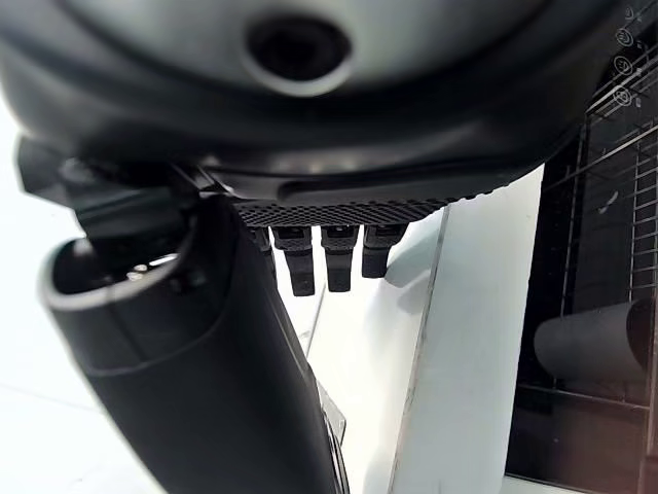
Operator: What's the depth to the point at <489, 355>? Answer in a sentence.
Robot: The camera sees the point at <489, 355> at a depth of 13.0 cm.
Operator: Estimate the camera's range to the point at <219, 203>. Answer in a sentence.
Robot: The photo places the point at <219, 203> at a depth of 6.0 cm.
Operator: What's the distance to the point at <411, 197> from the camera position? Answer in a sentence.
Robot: The point at <411, 197> has a depth from the camera of 7.2 cm.
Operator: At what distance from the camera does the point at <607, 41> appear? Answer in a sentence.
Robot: The depth of the point at <607, 41> is 4.5 cm.
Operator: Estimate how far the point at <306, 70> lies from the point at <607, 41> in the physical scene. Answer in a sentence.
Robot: The actual distance between the point at <607, 41> and the point at <306, 70> is close to 4.5 cm.
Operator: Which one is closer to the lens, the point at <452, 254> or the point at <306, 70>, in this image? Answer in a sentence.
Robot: In this photo, of the point at <452, 254> and the point at <306, 70>, the one closer to the camera is the point at <306, 70>.
